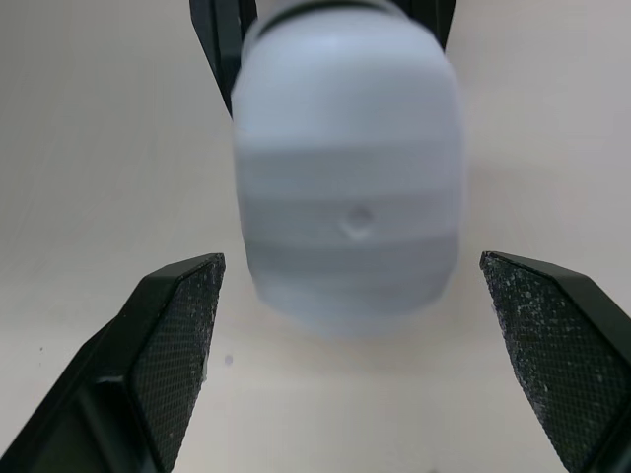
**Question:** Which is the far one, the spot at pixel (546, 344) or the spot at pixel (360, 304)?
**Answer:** spot at pixel (360, 304)

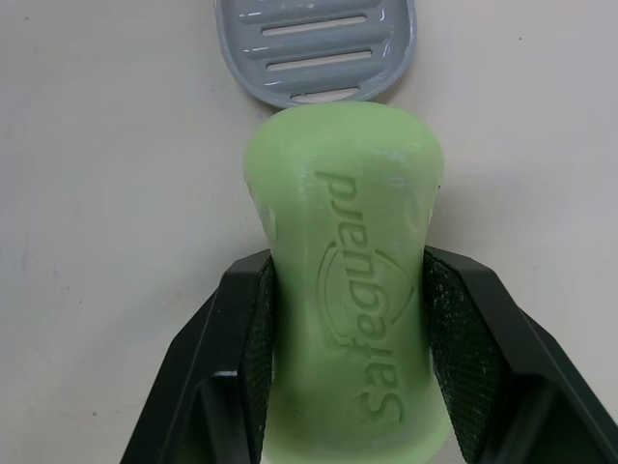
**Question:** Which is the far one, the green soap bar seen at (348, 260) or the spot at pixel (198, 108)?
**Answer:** spot at pixel (198, 108)

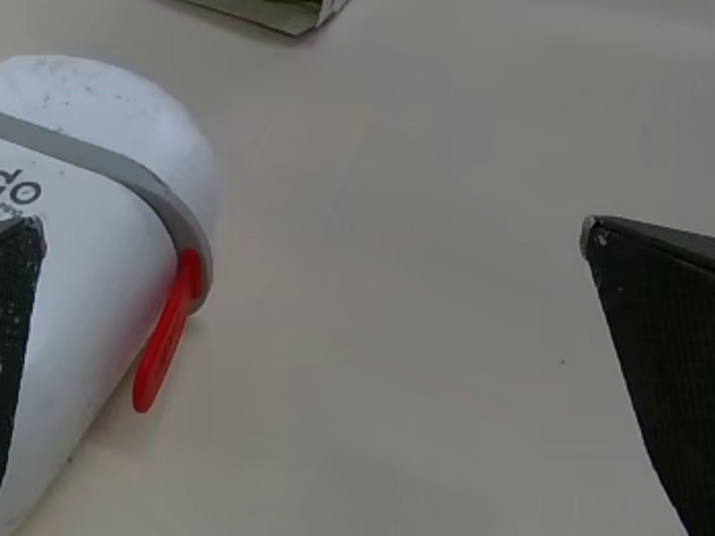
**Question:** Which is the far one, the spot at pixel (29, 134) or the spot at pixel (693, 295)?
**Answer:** spot at pixel (29, 134)

